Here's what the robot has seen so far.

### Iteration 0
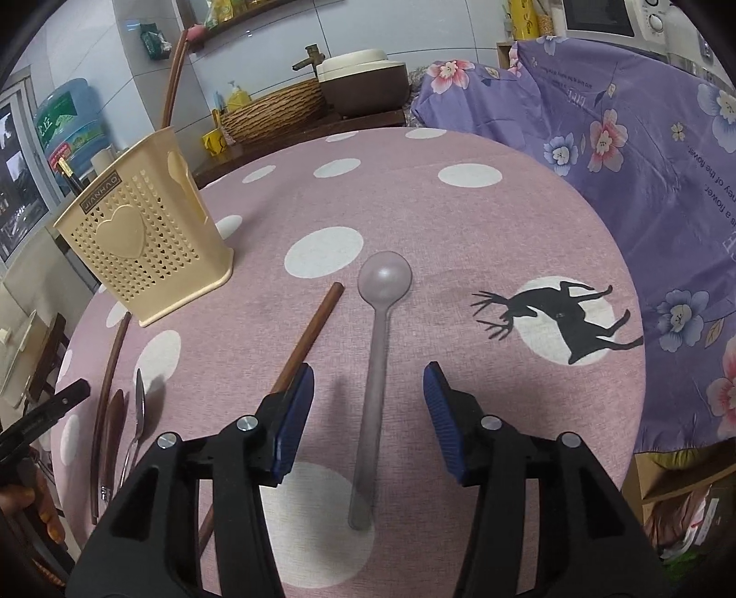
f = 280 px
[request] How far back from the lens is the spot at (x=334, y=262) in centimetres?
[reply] 22.3
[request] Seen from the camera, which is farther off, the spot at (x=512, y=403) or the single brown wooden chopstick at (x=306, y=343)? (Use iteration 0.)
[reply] single brown wooden chopstick at (x=306, y=343)

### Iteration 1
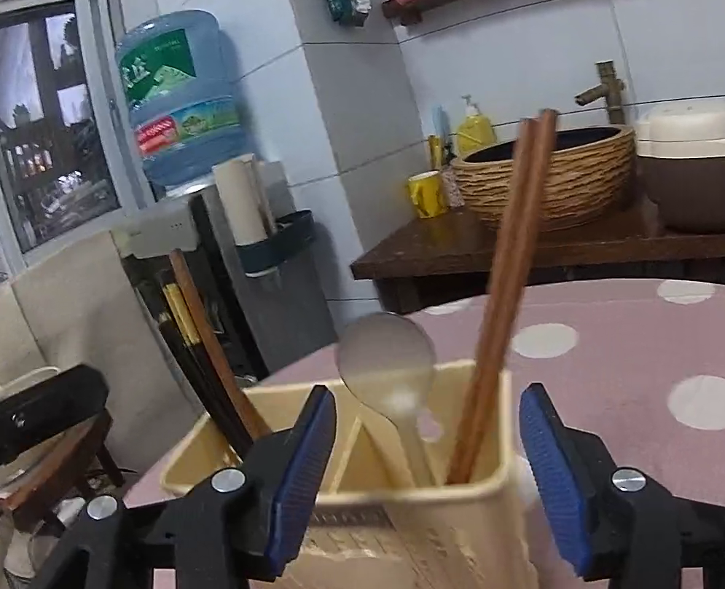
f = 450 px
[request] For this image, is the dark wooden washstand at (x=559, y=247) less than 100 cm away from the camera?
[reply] Yes.
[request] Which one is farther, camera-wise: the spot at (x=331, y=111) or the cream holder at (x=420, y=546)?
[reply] spot at (x=331, y=111)
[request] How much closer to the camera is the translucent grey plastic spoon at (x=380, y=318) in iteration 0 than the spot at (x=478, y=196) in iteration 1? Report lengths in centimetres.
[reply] 61.4

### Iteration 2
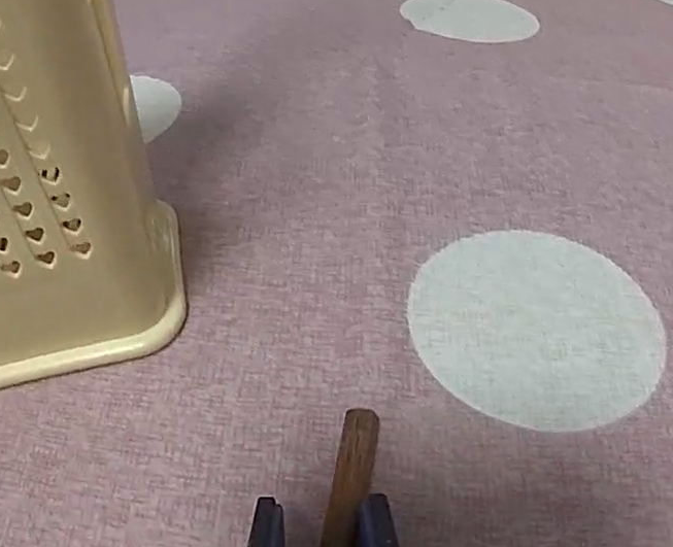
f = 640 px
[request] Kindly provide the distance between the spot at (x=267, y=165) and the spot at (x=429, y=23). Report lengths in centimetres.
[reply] 13.8

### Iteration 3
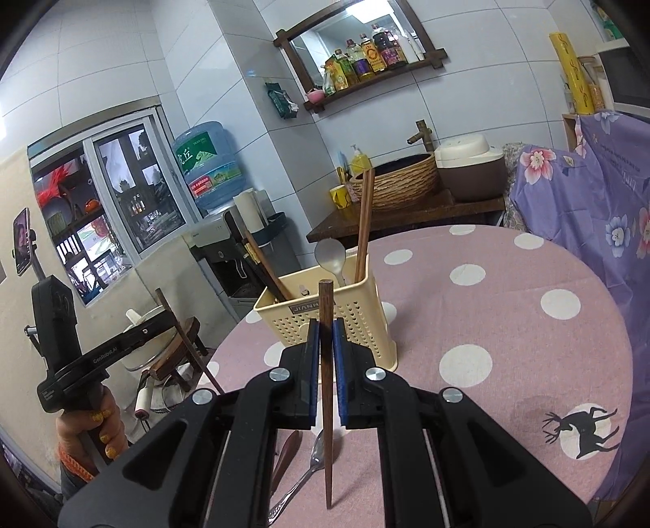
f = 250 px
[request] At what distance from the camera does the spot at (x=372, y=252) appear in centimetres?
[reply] 66.0
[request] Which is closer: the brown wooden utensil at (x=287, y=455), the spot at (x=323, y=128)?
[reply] brown wooden utensil at (x=287, y=455)
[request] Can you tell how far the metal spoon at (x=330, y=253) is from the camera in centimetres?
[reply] 29.5

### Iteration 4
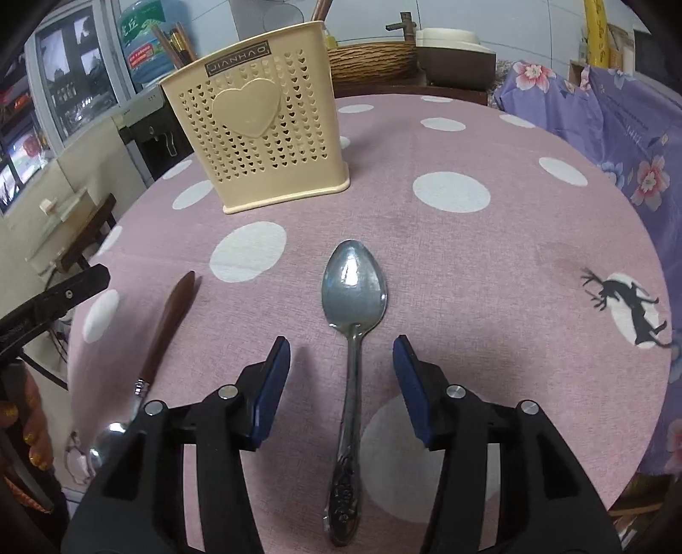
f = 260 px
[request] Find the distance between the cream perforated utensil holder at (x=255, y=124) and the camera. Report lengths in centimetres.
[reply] 17.8
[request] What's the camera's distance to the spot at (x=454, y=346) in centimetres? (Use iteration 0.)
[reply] 14.8
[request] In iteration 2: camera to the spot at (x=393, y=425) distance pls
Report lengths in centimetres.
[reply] 14.2
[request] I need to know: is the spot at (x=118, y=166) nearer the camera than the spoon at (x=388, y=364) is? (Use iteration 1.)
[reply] No.
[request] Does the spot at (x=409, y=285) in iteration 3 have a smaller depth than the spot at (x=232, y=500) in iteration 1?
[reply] No.
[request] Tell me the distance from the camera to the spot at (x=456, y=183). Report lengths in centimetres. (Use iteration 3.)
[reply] 66.6
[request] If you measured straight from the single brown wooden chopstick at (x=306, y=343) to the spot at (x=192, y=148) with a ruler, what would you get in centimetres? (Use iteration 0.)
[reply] 113.2
